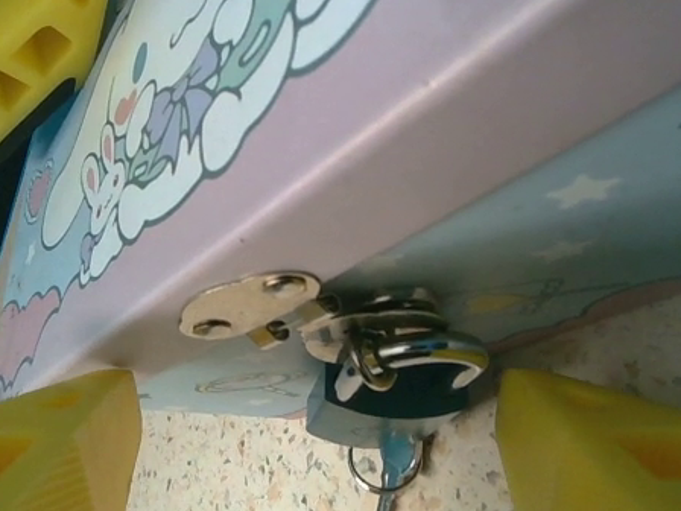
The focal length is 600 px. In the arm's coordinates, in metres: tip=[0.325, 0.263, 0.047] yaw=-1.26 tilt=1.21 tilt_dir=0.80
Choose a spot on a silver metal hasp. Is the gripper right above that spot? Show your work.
Silver metal hasp: at (254, 307)
Where the gripper would land: (345, 403)
Error right in the image ≈ 0.015 m, after correcting for the viewing angle (in raw pixels, the point is left of the landing spot)
Error up in the image ≈ 0.007 m
Image right, in the arm's axes = (cos(yaw), sin(yaw)) = (cos(-1.26), sin(-1.26)) = (0.306, -0.952)
Image up, in the arm's axes = (-sin(yaw), cos(yaw)) = (0.952, 0.306)
Move = error right * image right + error up * image up = 0.015 * (0.306, -0.952) + 0.007 * (0.952, 0.306) = (0.011, -0.012) m
New position = tip + move = (0.325, 0.263) + (0.011, -0.012) = (0.336, 0.251) m
Length of the move = sqrt(0.011^2 + (-0.012)^2) = 0.016 m
Lined up (within 0.02 m)? 0.016 < 0.02, so yes
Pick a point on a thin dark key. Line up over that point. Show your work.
Thin dark key: at (386, 485)
Where the gripper would land: (345, 403)
Error right in the image ≈ -0.025 m, after correcting for the viewing angle (in raw pixels, the point is right of the landing spot)
Error up in the image ≈ -0.011 m
Image right, in the arm's axes = (cos(yaw), sin(yaw)) = (cos(-1.26), sin(-1.26)) = (0.306, -0.952)
Image up, in the arm's axes = (-sin(yaw), cos(yaw)) = (0.952, 0.306)
Move = error right * image right + error up * image up = -0.025 * (0.306, -0.952) + (-0.011) * (0.952, 0.306) = (-0.018, 0.020) m
New position = tip + move = (0.325, 0.263) + (-0.018, 0.020) = (0.307, 0.283) m
Length of the move = sqrt((-0.018)^2 + 0.020^2) = 0.027 m
Lined up before the move (within 0.02 m)? 0.027 >= 0.02, so no
